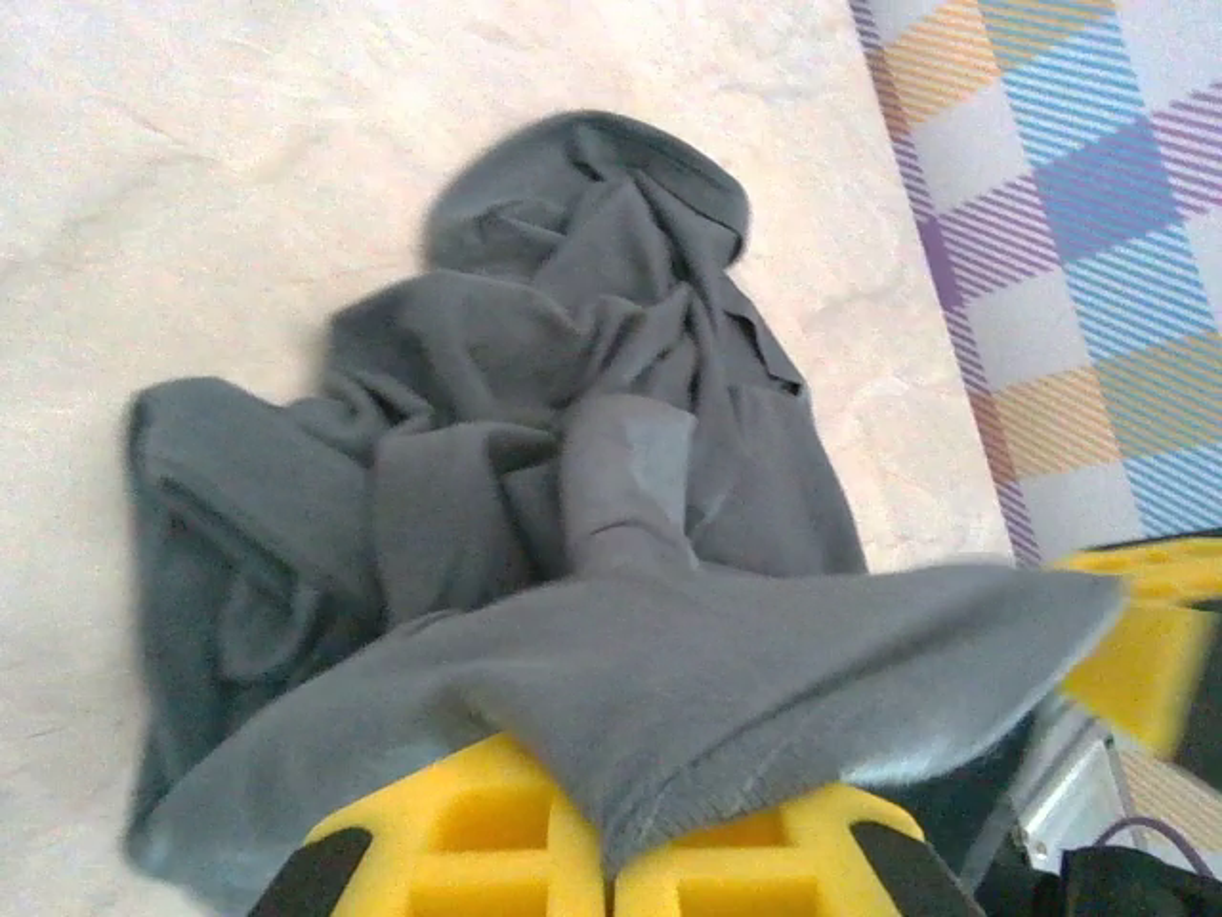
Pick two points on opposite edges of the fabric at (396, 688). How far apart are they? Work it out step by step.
Physical size ≈ 40.3 cm
Opposite edges: (142, 866), (809, 401)
Size in the image = √((809 − 142)² + (866 − 401)²) = 813 px
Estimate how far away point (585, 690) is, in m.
0.09
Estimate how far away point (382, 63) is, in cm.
35.4
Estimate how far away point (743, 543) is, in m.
0.39
